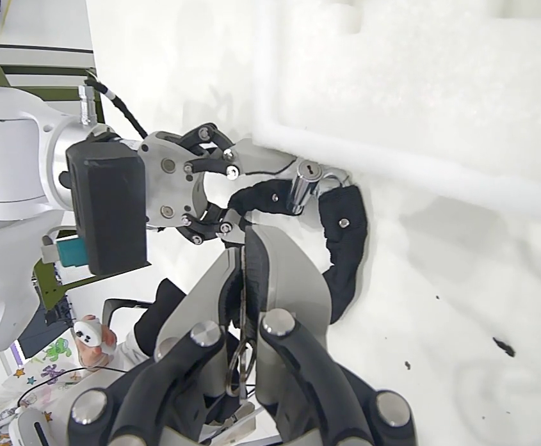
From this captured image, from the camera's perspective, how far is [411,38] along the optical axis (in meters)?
0.156

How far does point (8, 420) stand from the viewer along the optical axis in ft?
2.102

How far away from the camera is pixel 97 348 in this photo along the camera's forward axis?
0.757 meters

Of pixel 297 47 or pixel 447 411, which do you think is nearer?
pixel 297 47

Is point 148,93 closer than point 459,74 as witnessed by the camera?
No

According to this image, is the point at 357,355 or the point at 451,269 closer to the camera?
the point at 451,269

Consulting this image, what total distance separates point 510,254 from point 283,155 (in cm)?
15.7

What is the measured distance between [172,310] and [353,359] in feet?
2.078

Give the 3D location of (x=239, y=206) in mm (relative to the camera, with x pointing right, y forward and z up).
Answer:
(-29, 267, 13)

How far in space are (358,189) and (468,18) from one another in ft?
0.391

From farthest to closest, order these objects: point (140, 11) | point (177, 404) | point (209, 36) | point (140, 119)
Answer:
point (140, 119) → point (140, 11) → point (209, 36) → point (177, 404)

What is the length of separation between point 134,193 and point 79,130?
0.123m

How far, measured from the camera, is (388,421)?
6.4 centimetres

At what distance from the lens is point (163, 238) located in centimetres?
54.1

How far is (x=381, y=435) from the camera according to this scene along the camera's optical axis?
0.061 meters

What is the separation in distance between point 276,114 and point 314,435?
0.205 meters

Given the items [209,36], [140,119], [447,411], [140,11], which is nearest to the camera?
[447,411]

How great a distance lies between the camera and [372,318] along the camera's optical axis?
0.836 ft

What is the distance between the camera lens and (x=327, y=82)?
0.193 m

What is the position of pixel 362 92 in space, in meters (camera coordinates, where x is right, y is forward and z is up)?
(0.050, 0.180, 0.073)

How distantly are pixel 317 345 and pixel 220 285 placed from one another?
0.130ft

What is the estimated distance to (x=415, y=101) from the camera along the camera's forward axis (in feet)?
0.526

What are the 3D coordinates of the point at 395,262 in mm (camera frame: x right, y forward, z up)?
(91, 229, -30)
